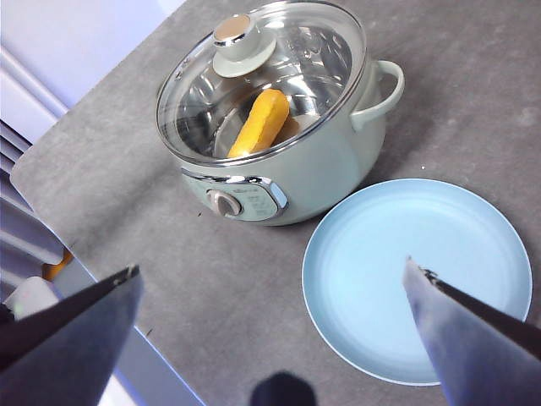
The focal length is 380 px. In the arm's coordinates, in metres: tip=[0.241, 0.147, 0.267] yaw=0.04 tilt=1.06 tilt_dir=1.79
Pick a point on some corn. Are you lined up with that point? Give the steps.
Corn: pixel (250, 123)
Where the gripper would land, going straight down: below the image
Offset right in the image ≈ -0.083 m
Offset up in the image ≈ 0.287 m
Image right, in the arm's axes = (cos(yaw), sin(yaw)) = (cos(0.04), sin(0.04)) = (0.999, 0.040)
Image up, in the arm's axes = (-sin(yaw), cos(yaw)) = (-0.040, 0.999)
Move = offset right * image right + offset up * image up = -0.083 * (0.999, 0.040) + 0.287 * (-0.040, 0.999) = (-0.094, 0.283) m
New position = tip + move = (0.241, 0.147) + (-0.094, 0.283) = (0.147, 0.430) m
Length of the move = sqrt((-0.094)^2 + 0.283^2) = 0.298 m
Lined up (within 0.02 m)? 0.298 >= 0.02, so no
